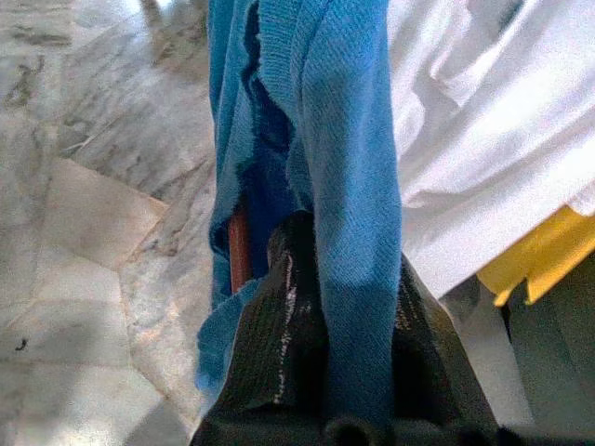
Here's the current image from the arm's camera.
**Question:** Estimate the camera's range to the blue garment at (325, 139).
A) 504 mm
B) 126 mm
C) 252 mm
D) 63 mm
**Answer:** D)

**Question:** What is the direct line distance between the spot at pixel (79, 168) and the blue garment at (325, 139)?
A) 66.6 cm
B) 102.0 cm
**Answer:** B)

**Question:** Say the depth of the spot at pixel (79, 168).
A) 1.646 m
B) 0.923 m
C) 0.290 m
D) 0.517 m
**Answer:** B)

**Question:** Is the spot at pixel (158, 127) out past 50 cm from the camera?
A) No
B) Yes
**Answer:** B)

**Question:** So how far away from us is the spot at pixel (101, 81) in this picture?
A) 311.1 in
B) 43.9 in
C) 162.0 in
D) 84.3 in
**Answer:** B)

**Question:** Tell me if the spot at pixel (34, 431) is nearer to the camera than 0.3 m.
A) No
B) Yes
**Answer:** A)

